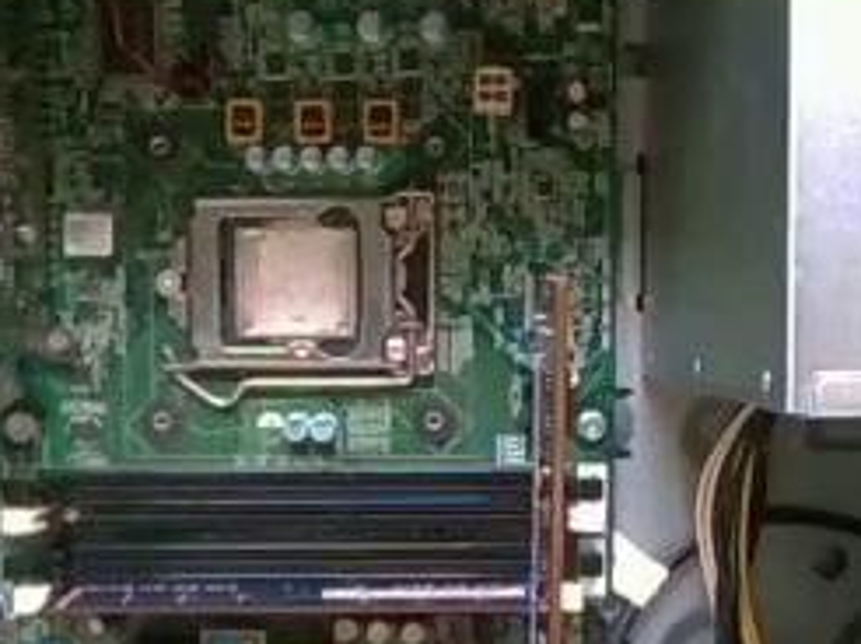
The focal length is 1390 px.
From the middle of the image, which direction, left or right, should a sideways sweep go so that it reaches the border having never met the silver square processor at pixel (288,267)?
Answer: Right
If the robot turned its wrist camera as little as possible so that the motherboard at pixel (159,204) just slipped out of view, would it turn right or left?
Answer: Right
